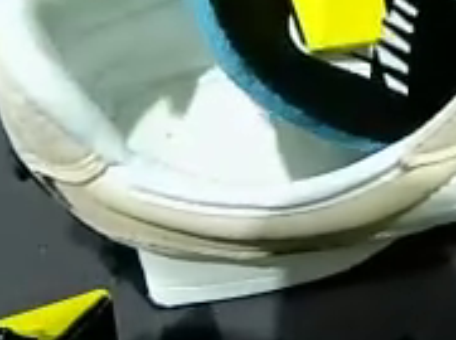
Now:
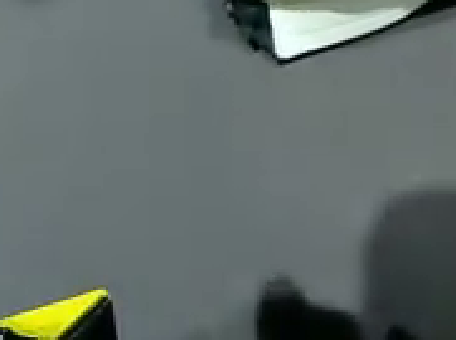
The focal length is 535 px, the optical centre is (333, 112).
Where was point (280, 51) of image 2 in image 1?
[158, 297]
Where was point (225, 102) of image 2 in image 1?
out of view
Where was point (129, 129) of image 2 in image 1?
out of view
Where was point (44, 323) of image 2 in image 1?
on the gripper
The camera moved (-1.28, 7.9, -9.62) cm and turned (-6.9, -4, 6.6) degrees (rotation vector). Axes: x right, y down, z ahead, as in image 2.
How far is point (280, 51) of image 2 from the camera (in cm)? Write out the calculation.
Same point in image 1: (158, 297)
Lens distortion: too large to triangulate
Estimated depth ≈ 27.3 cm
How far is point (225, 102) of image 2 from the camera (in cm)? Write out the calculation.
Same point in image 1: out of view, so can't triangulate
Estimated depth ≈ 27.8 cm
